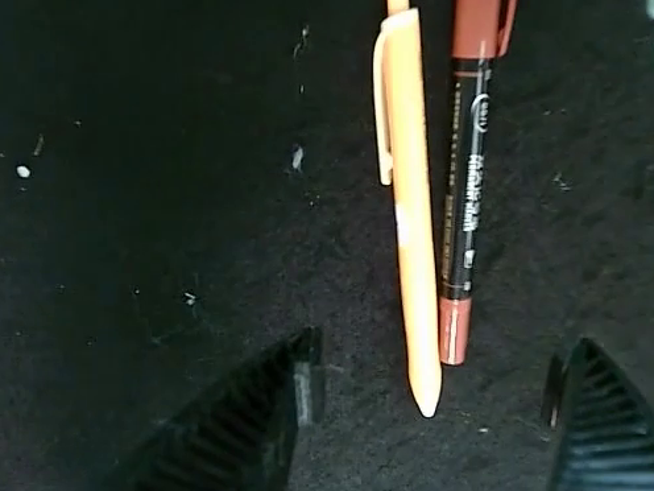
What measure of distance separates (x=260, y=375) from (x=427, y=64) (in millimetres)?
117

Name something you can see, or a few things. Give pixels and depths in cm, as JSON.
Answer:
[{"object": "orange pen", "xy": [410, 210], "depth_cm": 19.6}]

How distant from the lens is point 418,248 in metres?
0.200

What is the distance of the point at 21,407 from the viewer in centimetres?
23.2

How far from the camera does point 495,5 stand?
17.6cm

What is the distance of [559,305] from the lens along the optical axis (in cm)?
21.7

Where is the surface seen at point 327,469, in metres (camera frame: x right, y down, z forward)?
(0.000, 0.090, 0.241)

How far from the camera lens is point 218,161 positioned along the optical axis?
0.200 metres

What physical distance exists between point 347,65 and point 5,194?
121 mm

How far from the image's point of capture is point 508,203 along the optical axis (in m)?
0.204

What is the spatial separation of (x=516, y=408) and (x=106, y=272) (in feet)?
0.532

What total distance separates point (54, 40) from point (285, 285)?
10.7 centimetres

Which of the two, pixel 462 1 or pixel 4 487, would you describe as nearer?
pixel 462 1

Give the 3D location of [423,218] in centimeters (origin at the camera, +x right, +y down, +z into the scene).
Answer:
(3.2, -0.9, 19.8)

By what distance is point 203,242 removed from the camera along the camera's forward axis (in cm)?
20.9

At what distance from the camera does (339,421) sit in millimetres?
233
